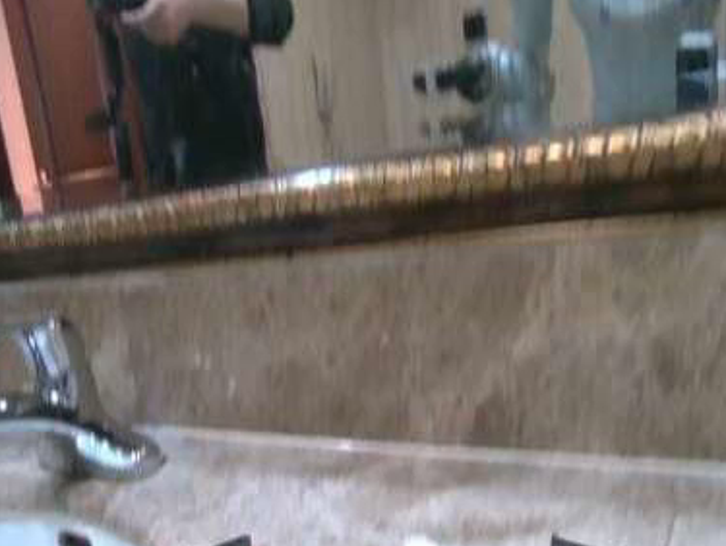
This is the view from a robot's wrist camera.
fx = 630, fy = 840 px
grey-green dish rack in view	0
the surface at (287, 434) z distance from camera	576 mm
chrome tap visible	1
